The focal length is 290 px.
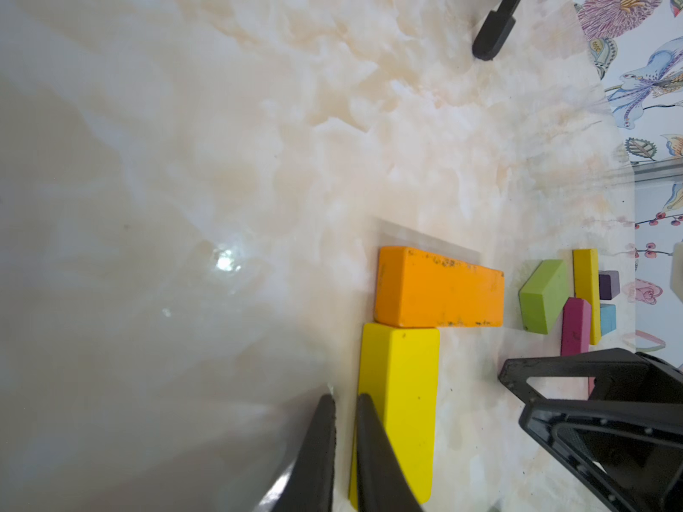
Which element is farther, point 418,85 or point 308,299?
point 418,85

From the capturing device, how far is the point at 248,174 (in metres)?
0.083

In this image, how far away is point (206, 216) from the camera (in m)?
0.076

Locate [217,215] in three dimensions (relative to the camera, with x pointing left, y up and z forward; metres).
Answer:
(0.033, 0.010, 0.078)

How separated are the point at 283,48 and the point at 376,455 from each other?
0.112m

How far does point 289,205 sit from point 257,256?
0.019 m

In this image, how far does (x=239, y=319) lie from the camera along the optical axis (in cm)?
8.1

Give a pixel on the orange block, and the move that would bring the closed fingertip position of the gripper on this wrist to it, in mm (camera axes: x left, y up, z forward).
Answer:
(438, 288), offset (-38, 36, 21)

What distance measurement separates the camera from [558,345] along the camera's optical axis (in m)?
0.259

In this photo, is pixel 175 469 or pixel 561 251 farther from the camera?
pixel 561 251

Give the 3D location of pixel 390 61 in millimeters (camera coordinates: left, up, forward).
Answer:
(-21, 79, 122)

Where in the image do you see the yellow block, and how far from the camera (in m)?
[398,398], 0.100 m

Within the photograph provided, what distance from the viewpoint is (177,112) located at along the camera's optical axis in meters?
0.072

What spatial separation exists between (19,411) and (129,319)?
22mm

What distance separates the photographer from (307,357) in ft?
0.310

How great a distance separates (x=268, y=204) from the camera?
0.286ft

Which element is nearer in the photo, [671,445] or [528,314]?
[671,445]

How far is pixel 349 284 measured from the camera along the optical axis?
0.349ft

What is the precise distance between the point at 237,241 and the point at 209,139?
0.087 ft
